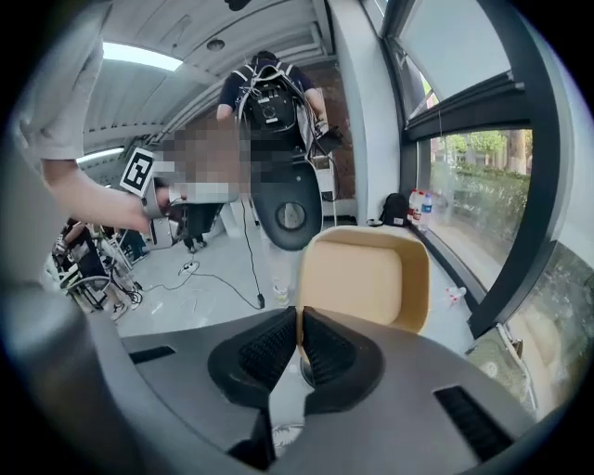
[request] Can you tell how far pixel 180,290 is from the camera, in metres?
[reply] 1.171 metres
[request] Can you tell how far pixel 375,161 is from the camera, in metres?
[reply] 0.864 metres
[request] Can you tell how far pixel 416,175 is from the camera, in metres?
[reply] 0.785 metres
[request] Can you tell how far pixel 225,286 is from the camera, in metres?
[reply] 1.205 metres
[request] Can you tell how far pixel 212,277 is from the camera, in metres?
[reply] 1.335 metres
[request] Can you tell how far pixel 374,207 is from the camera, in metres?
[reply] 1.017 metres
